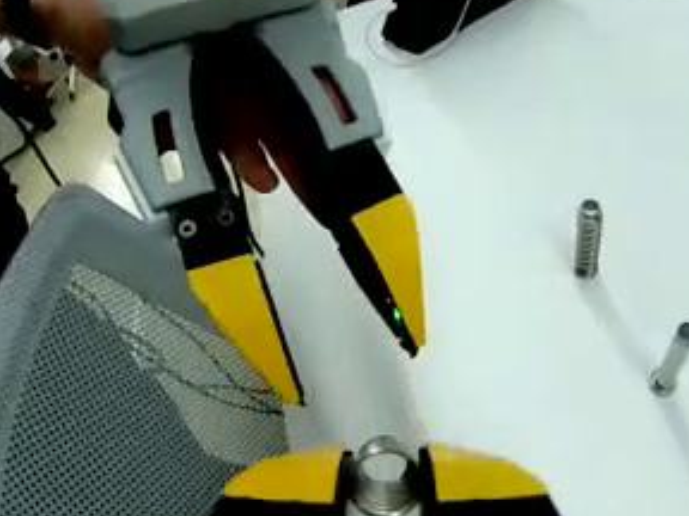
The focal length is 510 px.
Depth estimate for the spot at pixel (209,328), please. In millimetres, please.

339 mm

Depth estimate for the spot at pixel (549,170), please. In millimetres, please.

351 mm

Depth estimate for the spot at pixel (92,120), please. In millimetres, please.

2778 mm

Depth estimate for the spot at pixel (130,495), please. In millimetres, please.

240 mm

Depth estimate for the spot at pixel (551,146), please. In millimetres, please.

366 mm

Depth estimate for the spot at pixel (151,311), please. In millimetres, please.

306 mm

Q: distance between the spot at pixel (92,120) and the spot at pixel (549,170) (millimetres)?

3083 mm

